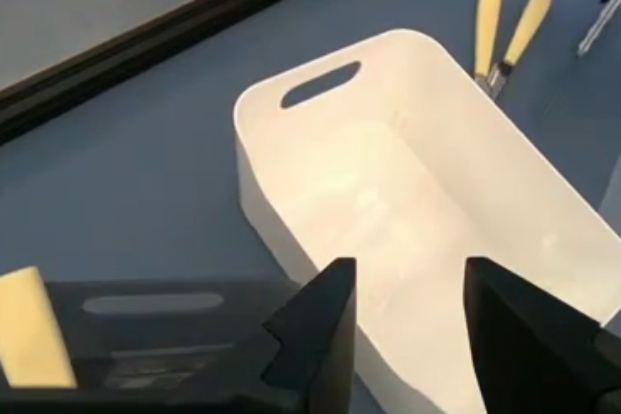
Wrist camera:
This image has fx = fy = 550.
How far ahead of your fingertips is the handle seen at column 490, row 2, counting only the way the gripper faces?
A: 157 cm
B: 100 cm
C: 40 cm
D: 63 cm

C: 40 cm

Give me the in-plane correction for aiming the gripper at the handle seen at column 490, row 2.
A: right 10 cm / up 4 cm
B: right 10 cm / down 4 cm
C: left 10 cm / up 4 cm
D: left 10 cm / down 4 cm

A: right 10 cm / up 4 cm

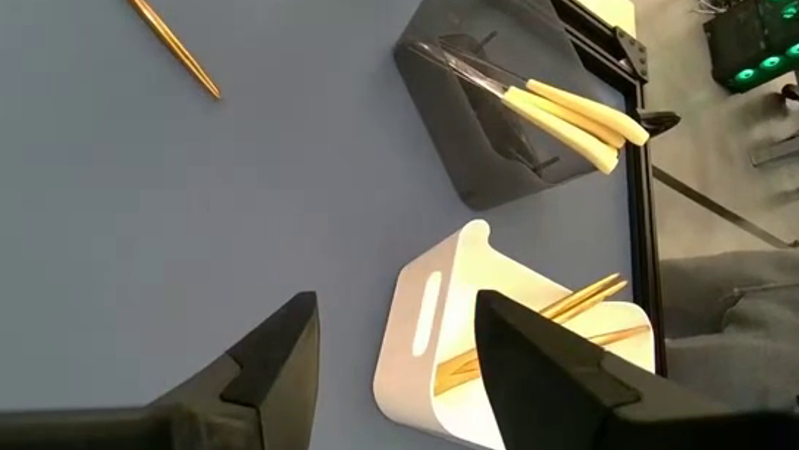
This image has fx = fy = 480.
How far ahead of your fingertips is the glossy utensil handle seen at column 604, row 115, counting only the way the gripper faces?
A: 16 cm
B: 32 cm
C: 8 cm

B: 32 cm

Give me the in-plane correction for aiming the gripper at the glossy utensil handle seen at column 604, row 115.
A: left 20 cm / up 1 cm
B: right 20 cm / up 1 cm

B: right 20 cm / up 1 cm

